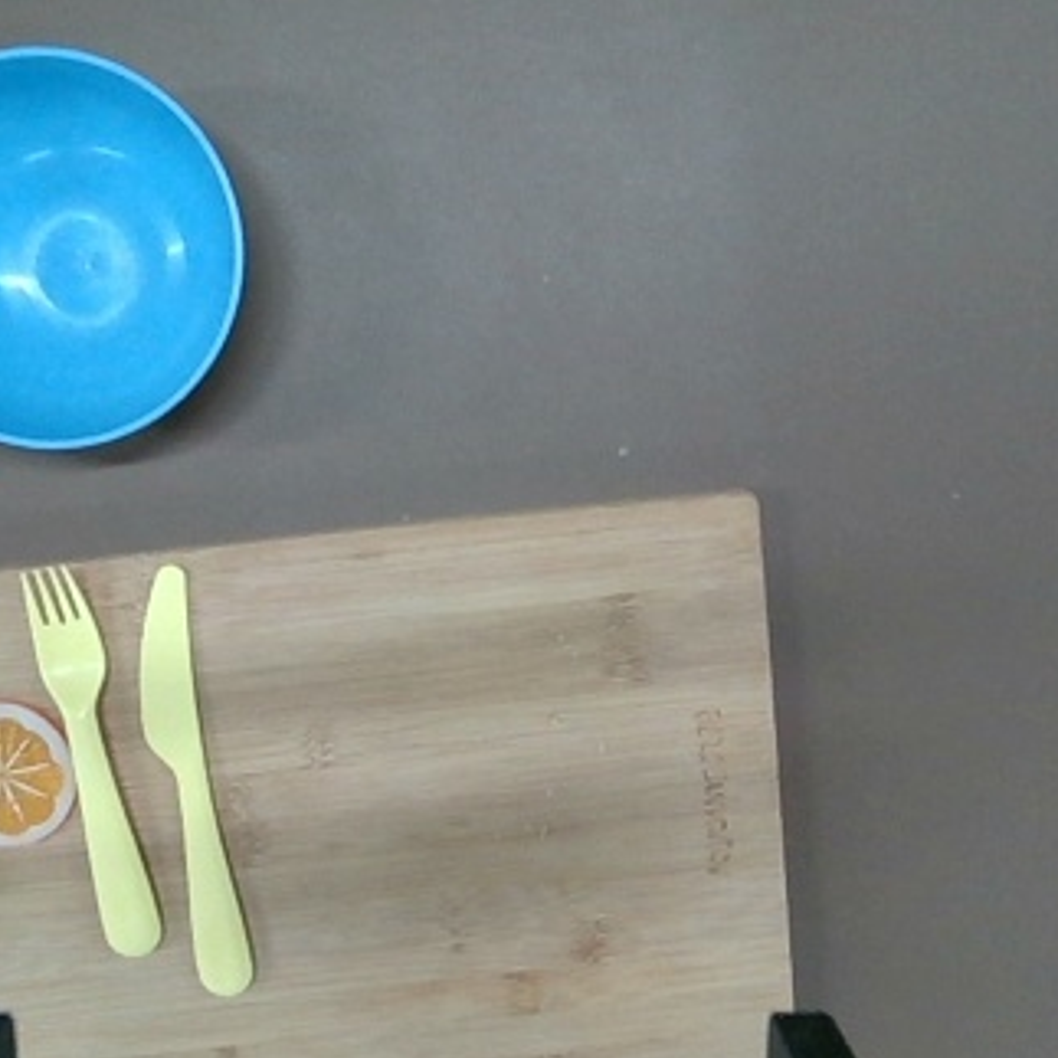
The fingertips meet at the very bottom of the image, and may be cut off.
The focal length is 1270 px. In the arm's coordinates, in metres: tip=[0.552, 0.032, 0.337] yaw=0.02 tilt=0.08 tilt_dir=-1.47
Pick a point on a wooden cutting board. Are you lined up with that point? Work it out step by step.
Wooden cutting board: at (470, 745)
Spot straight below the gripper: (443, 583)
Error right in the picture: about 0.009 m
Error up in the picture: about -0.064 m
Picture right, in the arm's axes = (cos(yaw), sin(yaw)) = (cos(0.02), sin(0.02)) = (1.000, 0.020)
Picture up, in the arm's axes = (-sin(yaw), cos(yaw)) = (-0.020, 1.000)
Move = error right * picture right + error up * picture up = 0.009 * (1.000, 0.020) + (-0.064) * (-0.020, 1.000) = (0.010, -0.064) m
New position = tip + move = (0.552, 0.032) + (0.010, -0.064) = (0.562, -0.032) m
Distance to move = sqrt(0.010^2 + (-0.064)^2) = 0.065 m
Lined up (within 0.02 m)? 0.065 >= 0.02, so no
